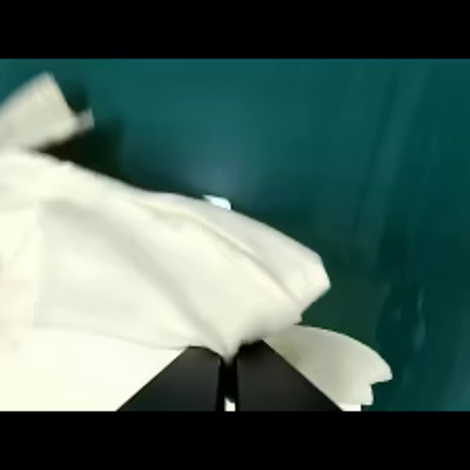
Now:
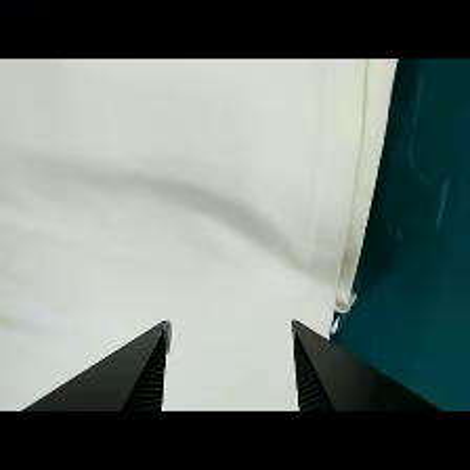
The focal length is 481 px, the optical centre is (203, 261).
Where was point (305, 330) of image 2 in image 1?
on the gripper
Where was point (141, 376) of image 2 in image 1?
on the gripper
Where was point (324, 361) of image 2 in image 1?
on the gripper
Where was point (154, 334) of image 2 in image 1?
on the gripper
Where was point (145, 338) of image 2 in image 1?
on the gripper
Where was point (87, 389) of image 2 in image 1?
on the gripper
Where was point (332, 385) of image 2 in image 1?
on the gripper
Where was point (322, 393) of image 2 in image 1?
on the gripper
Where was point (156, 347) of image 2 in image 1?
on the gripper
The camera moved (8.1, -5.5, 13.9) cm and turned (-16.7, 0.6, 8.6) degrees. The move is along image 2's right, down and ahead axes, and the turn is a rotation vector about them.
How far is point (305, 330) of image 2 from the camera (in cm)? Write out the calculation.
Same point in image 1: it moves with the camera, so can't triangulate
Depth by eye ≈ 15.4 cm
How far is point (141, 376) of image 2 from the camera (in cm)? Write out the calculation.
Same point in image 1: it moves with the camera, so can't triangulate
Depth by eye ≈ 13.2 cm
